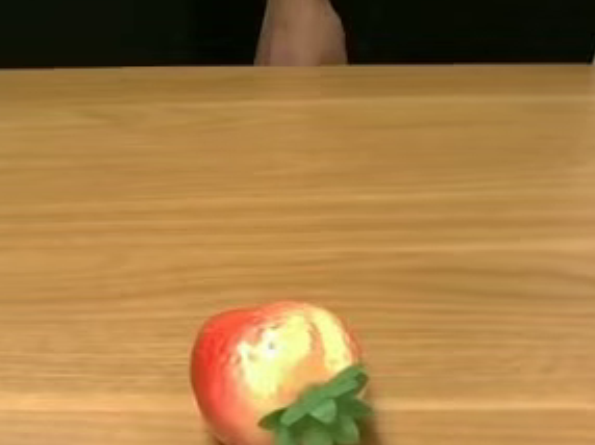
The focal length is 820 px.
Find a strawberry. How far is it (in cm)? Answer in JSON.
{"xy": [277, 373], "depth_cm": 26.6}
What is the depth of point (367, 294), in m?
0.373
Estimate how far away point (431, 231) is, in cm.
41.4
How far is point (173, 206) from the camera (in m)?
0.443
